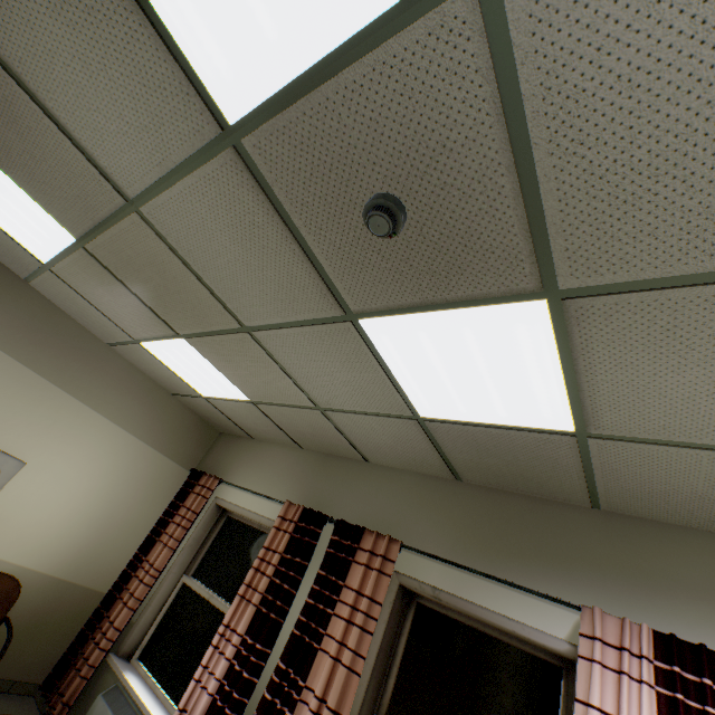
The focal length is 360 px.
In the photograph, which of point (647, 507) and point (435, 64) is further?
point (647, 507)

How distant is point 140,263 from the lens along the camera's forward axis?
2.52m

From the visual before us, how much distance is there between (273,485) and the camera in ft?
14.0

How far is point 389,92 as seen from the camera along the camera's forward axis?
1.09 metres

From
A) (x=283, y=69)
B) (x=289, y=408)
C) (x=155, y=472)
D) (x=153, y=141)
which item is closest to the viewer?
(x=283, y=69)

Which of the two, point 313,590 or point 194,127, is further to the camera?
point 313,590

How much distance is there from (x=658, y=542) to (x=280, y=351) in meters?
2.80

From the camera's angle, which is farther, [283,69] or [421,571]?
[421,571]

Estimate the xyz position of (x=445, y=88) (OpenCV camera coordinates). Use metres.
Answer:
(0.25, -0.77, 1.02)

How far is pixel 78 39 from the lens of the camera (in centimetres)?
138

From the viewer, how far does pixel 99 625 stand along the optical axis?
12.6 ft

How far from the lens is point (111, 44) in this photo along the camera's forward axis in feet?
4.40

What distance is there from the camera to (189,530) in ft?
14.0

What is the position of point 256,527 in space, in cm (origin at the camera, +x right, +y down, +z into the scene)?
(-117, 198, 415)

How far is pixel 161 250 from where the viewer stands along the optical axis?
2.29 metres

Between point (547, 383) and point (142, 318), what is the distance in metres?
3.34

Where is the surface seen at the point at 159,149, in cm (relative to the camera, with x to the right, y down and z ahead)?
(-91, -96, 164)

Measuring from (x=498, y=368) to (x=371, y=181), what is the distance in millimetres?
1096

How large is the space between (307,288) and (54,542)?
14.6ft

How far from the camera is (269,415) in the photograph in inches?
154

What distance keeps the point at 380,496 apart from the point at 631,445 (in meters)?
2.19

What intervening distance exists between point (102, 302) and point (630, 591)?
185 inches

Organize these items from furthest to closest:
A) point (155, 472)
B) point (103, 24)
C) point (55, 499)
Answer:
point (155, 472) → point (55, 499) → point (103, 24)
